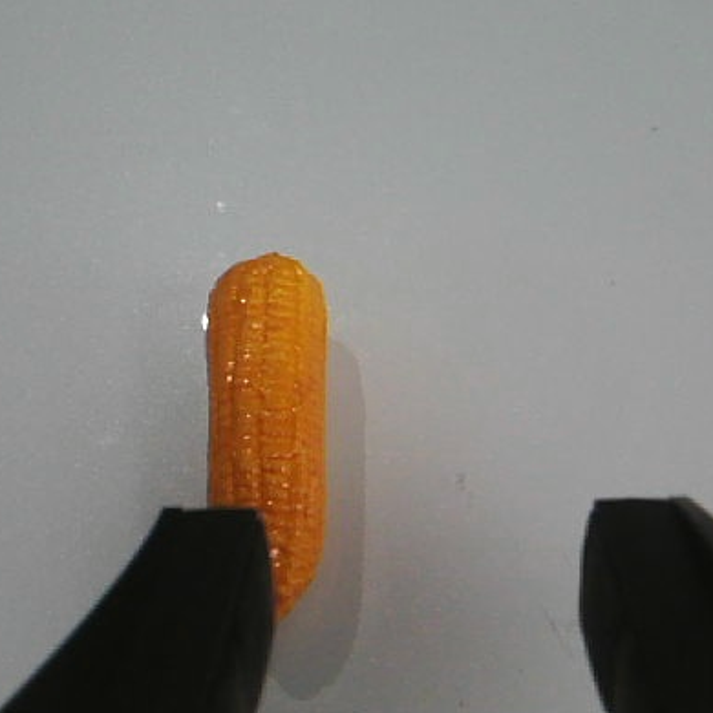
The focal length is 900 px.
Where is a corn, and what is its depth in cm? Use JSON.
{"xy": [267, 306], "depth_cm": 32.2}
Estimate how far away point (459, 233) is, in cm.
38.7
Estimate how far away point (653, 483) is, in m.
0.329
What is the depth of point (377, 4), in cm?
45.7
